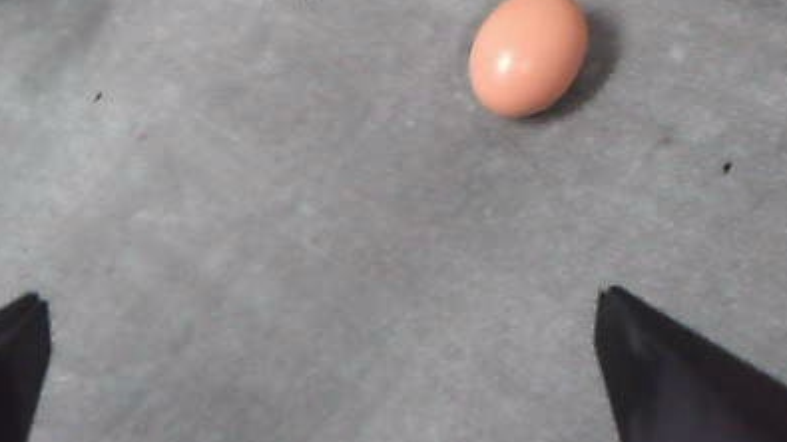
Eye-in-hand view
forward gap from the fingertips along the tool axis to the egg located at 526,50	23.5 cm
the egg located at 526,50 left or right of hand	Right
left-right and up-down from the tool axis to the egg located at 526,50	Right: 8.1 cm, down: 3.8 cm
